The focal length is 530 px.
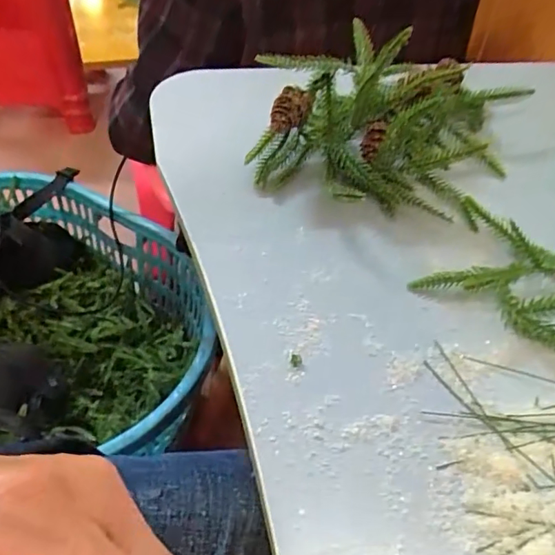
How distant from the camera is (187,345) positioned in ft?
3.101

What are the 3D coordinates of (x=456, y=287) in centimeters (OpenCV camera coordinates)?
(10.9, 0.6, 32.0)

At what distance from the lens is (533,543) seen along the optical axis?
0.742 feet

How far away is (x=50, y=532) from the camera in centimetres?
11.6

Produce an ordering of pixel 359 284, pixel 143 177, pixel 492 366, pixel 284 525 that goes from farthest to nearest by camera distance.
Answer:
pixel 143 177, pixel 359 284, pixel 492 366, pixel 284 525

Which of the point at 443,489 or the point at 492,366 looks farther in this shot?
the point at 492,366

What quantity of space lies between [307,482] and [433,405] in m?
0.077

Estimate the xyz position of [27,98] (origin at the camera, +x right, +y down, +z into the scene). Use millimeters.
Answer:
(-745, -535, 1587)

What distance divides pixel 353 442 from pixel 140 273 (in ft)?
2.682

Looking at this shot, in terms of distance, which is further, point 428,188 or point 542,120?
point 542,120

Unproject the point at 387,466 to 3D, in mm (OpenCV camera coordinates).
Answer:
(51, 88, 247)

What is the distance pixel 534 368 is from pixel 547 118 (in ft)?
0.924

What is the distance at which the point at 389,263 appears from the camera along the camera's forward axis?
0.334 metres

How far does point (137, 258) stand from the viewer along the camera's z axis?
999mm

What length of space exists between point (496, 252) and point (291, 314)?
14.0cm

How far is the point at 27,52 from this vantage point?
1.402 meters

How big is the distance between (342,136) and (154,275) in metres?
0.690

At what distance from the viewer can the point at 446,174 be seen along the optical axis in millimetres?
387

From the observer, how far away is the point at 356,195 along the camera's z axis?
32.0 centimetres

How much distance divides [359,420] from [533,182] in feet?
0.829

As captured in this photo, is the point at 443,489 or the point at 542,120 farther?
the point at 542,120

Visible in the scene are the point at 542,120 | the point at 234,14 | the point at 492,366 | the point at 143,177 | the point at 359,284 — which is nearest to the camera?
the point at 492,366

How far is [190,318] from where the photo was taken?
95.0cm
